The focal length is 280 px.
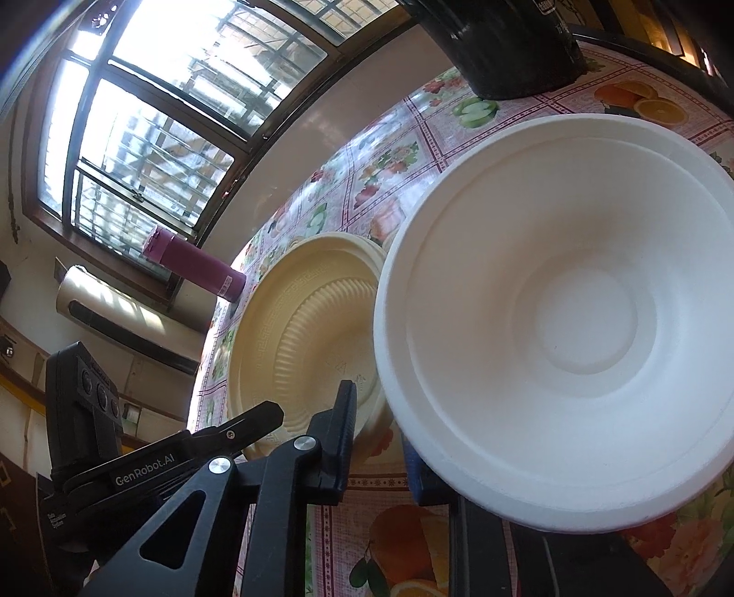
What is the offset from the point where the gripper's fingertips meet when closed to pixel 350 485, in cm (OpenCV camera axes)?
(-1.5, 6.5, 1.8)

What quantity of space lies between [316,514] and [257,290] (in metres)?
0.16

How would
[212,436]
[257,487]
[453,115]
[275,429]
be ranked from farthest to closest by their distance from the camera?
[453,115] → [275,429] → [212,436] → [257,487]

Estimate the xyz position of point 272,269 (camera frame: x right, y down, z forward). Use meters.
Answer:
(-0.070, -0.032, 0.184)

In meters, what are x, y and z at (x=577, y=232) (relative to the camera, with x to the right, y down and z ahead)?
(0.094, -0.039, 0.102)

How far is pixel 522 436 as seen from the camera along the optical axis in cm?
8.1

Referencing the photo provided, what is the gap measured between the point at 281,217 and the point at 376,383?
445 millimetres

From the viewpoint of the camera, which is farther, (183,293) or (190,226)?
(183,293)

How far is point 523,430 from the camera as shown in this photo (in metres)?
0.08

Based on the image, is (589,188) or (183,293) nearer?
(589,188)

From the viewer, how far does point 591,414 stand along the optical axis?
0.257ft

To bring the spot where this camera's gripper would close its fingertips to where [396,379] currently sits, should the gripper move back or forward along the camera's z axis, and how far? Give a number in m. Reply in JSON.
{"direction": "back", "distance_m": 0.039}

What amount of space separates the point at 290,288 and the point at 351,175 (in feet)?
0.80

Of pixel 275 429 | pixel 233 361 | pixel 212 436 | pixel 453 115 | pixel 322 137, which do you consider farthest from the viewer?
pixel 322 137

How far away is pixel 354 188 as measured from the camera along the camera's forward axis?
0.32 metres

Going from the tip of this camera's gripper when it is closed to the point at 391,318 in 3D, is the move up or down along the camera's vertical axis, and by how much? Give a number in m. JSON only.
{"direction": "up", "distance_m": 0.036}

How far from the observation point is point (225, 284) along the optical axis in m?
0.48

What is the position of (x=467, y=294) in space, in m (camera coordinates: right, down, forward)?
(0.040, -0.009, 0.117)

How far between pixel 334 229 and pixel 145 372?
7.003 feet

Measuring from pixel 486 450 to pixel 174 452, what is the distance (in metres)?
0.13

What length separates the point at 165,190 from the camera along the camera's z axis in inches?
44.91

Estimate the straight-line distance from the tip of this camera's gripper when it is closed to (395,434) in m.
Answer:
0.03

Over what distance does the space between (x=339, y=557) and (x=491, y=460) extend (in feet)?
0.44

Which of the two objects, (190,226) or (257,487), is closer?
(257,487)

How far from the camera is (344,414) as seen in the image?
0.10 metres

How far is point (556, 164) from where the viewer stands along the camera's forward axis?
0.301 feet

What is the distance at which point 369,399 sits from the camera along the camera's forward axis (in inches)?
6.24
